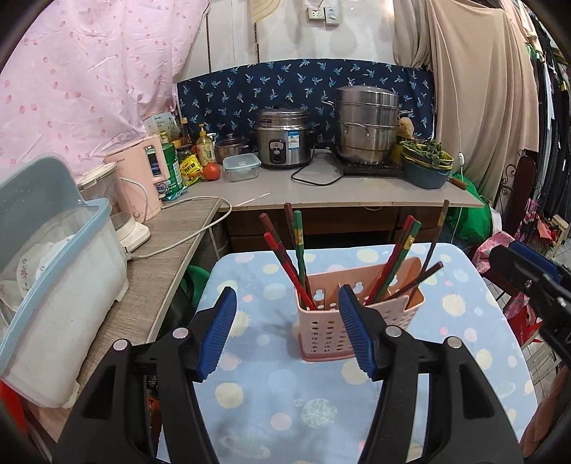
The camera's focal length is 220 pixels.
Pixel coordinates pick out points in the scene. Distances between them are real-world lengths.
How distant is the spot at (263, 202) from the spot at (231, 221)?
0.217 meters
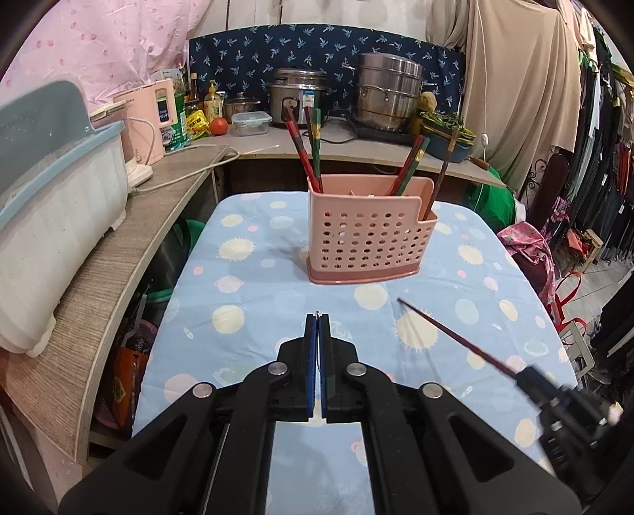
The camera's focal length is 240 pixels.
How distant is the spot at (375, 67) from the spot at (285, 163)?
0.509 meters
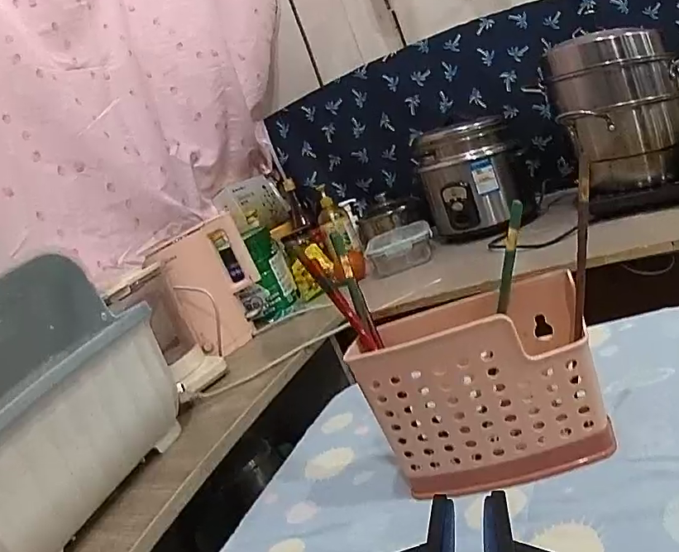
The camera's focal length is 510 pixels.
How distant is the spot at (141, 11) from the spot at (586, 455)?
1.415 meters
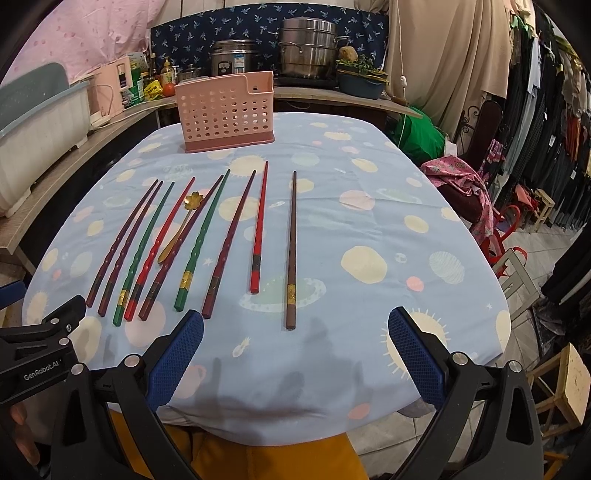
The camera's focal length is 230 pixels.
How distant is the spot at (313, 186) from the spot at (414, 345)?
0.264 meters
